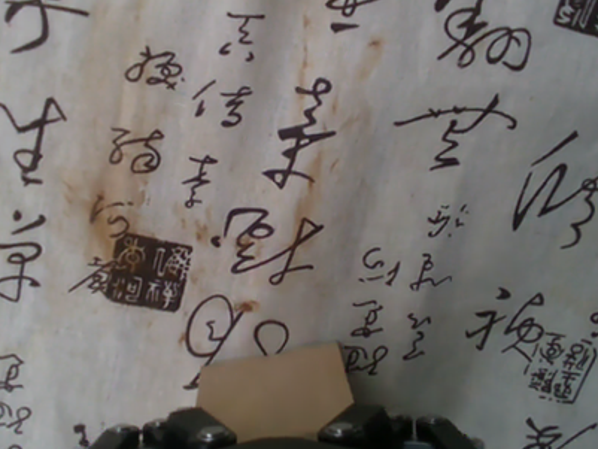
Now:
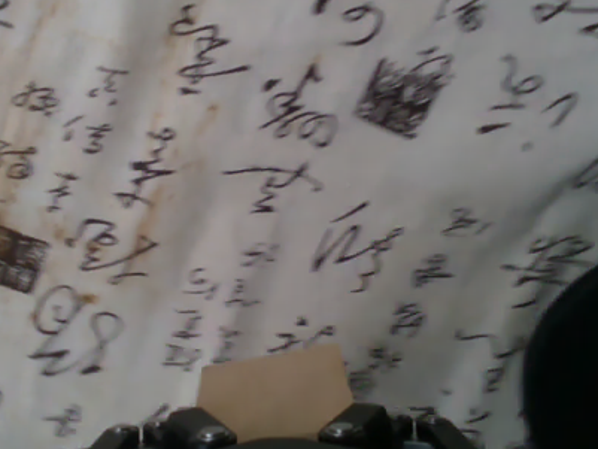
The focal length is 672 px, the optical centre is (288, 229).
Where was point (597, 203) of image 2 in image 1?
out of view
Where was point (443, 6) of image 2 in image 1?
out of view
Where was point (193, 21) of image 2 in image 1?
out of view
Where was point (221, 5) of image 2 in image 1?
out of view
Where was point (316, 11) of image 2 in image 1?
out of view
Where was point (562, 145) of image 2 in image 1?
out of view
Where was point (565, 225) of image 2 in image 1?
out of view
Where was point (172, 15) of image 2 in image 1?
out of view
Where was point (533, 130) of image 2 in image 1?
out of view
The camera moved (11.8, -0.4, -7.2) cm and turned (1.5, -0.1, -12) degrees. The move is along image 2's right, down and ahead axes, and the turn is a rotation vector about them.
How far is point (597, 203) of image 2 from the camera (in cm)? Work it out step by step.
Match in image 1: out of view, so can't triangulate
Depth by eye ≈ 32.8 cm
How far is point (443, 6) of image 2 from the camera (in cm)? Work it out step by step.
Match in image 1: out of view, so can't triangulate
Depth by eye ≈ 30.6 cm
